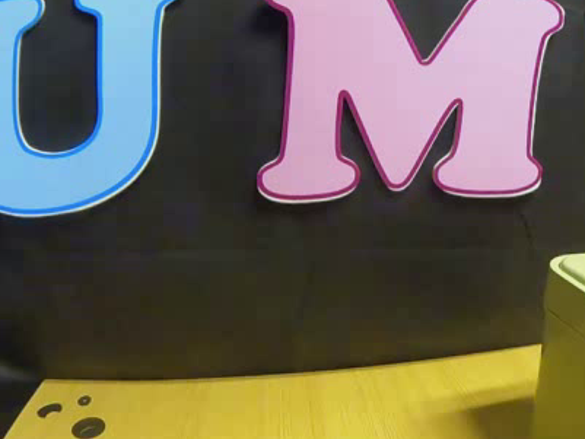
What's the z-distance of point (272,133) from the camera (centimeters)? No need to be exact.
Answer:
49
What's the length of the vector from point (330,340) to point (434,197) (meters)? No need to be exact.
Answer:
0.26
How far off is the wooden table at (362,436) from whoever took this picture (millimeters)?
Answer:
503
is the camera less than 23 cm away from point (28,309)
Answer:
no
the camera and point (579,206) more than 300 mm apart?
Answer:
yes
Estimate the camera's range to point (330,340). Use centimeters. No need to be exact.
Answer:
61
